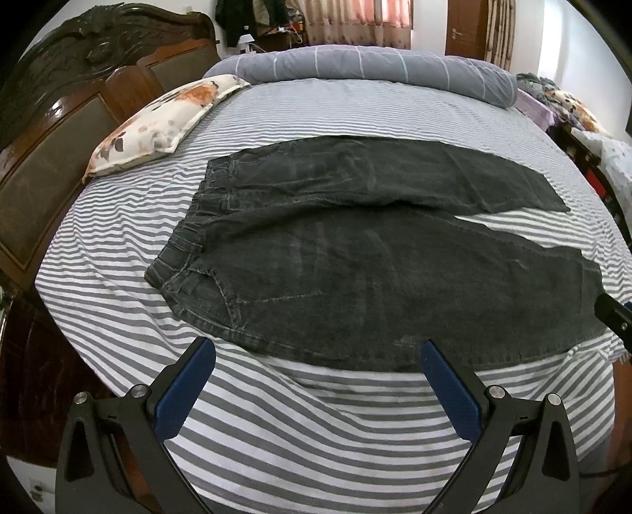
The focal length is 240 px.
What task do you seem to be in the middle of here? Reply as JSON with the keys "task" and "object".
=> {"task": "folding or laying out clothing", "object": "dark trousers"}
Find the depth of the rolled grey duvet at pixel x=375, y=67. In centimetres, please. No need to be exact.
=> Close to 74 cm.
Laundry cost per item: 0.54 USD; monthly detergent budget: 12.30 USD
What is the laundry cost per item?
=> The laundry cost per item is 0.54 USD.
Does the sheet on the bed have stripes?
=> Yes, it does.
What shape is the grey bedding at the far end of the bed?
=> It is a long rolled shape, like a cylinder.
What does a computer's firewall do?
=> A firewall monitors network traffic and blocks connections that its rules don't allow.
